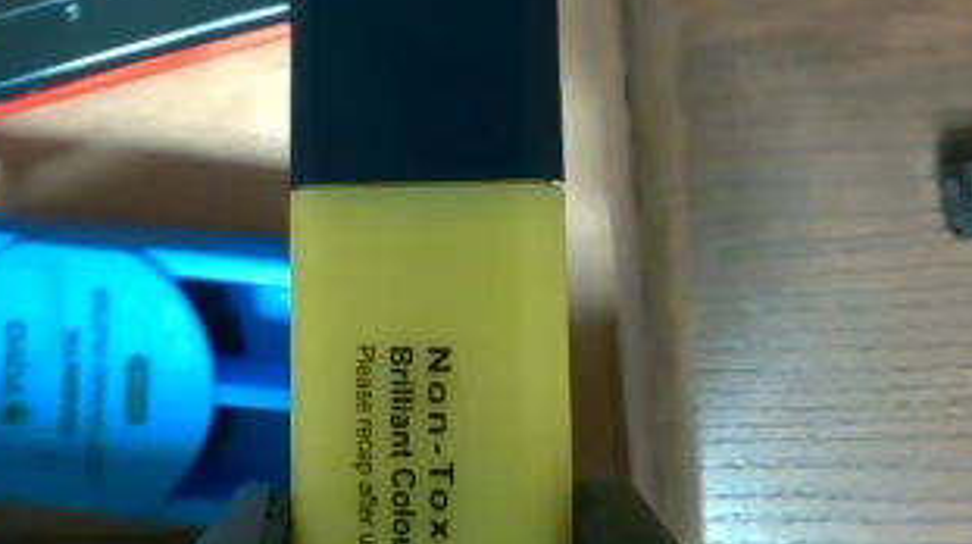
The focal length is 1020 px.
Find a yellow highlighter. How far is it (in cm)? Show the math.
Position in the image: (432, 473)
Edges: (291, 281), (563, 277)
Size in the image = sqrt((563 - 291)^2 + (281 - 277)^2) = 272 px
True size: about 2.2 cm
Distance = focal length * true size / size in the image = 1020 * 2.2 / 272 = 8.2 cm
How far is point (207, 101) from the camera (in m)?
0.206
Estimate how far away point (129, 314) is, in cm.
18.2
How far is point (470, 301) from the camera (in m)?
0.081
